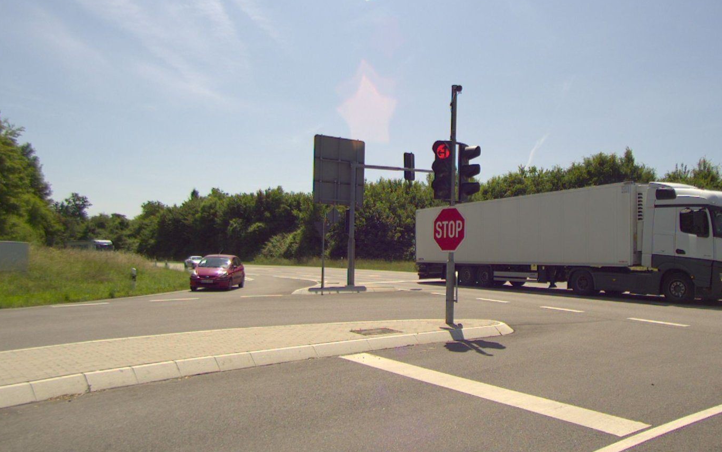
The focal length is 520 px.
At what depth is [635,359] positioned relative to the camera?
710 centimetres

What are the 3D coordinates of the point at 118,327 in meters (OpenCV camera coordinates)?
(-4.71, 1.90, 10.41)

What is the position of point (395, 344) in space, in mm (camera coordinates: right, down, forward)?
(557, 1840, 8320)

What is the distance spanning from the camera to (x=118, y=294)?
18308 mm

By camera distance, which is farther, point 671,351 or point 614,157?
point 614,157

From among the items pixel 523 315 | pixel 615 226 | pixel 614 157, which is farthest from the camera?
pixel 614 157

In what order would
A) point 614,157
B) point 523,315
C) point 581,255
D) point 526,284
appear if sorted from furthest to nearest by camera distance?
point 614,157 > point 526,284 > point 581,255 > point 523,315

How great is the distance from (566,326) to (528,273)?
1155cm

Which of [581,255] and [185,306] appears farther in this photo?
[581,255]

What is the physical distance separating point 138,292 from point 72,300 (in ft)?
9.90

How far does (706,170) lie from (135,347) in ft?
189

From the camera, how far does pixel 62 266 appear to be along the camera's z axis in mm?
21133

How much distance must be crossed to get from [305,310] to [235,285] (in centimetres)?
1103

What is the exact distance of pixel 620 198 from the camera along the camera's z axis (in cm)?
1810

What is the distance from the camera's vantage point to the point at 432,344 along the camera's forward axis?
842 centimetres

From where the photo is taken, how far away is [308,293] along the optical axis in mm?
18282

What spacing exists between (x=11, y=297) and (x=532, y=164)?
186 ft

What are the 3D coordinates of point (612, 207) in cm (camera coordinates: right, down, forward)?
(907, -63, 1829)

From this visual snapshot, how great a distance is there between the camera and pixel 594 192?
1893 cm

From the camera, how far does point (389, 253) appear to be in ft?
196

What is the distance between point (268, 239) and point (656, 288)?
67.0 metres

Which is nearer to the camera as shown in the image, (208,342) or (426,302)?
(208,342)

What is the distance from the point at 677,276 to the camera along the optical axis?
16.2 metres
